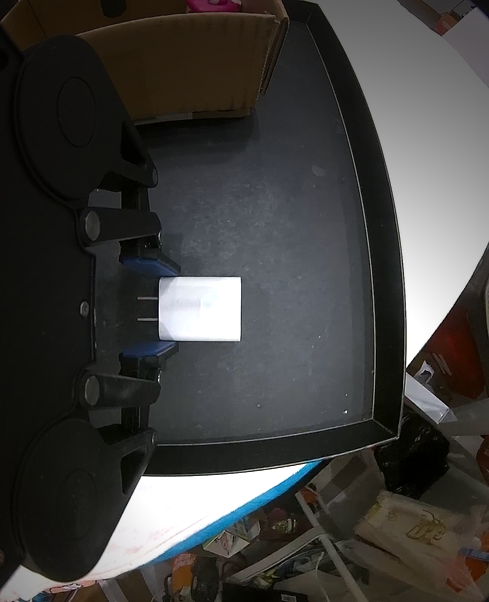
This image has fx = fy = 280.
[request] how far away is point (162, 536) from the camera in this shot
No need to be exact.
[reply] Close to 0.17m.
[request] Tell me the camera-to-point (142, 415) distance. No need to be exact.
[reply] Point (142, 415) sits about 0.09m away.
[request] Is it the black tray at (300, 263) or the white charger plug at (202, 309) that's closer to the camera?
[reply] the white charger plug
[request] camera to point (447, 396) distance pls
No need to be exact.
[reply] Approximately 0.51m.
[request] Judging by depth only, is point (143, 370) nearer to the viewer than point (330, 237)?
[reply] Yes.
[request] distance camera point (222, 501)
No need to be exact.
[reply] Roughly 0.17m from the viewpoint.
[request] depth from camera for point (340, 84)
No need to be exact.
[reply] Its depth is about 0.17m.
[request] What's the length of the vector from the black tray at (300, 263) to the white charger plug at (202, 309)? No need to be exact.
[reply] 0.07m
